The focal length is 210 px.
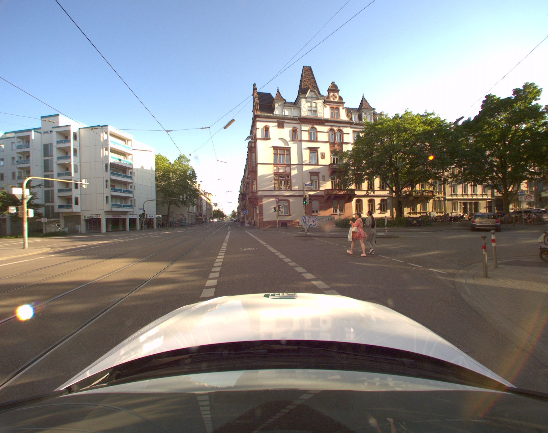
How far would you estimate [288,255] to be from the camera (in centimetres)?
808

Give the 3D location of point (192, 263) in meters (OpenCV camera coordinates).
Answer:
(-2.94, 1.66, 7.10)

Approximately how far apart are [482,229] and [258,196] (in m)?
24.6

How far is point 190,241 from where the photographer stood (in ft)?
49.7

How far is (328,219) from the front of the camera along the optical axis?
92.4 ft

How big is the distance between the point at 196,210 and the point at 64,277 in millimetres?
78180

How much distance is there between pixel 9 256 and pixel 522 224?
134 feet

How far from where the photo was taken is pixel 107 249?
39.9 ft

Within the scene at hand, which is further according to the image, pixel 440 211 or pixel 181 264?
pixel 440 211

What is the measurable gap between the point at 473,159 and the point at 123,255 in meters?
31.6

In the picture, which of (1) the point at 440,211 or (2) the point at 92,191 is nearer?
(2) the point at 92,191

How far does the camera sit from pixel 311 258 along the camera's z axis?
7433 millimetres

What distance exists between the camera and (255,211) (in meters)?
36.2

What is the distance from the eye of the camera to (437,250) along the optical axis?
8.79 meters

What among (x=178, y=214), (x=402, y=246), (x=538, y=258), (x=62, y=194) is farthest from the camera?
(x=178, y=214)

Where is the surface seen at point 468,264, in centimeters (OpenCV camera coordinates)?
(592, 150, 636)

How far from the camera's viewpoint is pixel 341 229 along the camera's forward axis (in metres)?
23.6

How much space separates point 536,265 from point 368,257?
4.45 metres

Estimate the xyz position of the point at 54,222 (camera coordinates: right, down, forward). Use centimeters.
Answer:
(-4016, 128, 3693)

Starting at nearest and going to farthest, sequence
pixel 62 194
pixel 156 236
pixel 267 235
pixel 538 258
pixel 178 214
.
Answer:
pixel 538 258 < pixel 267 235 < pixel 156 236 < pixel 62 194 < pixel 178 214

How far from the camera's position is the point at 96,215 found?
35.3 m

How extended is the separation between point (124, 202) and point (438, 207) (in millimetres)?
59678

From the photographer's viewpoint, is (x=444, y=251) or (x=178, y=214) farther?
(x=178, y=214)
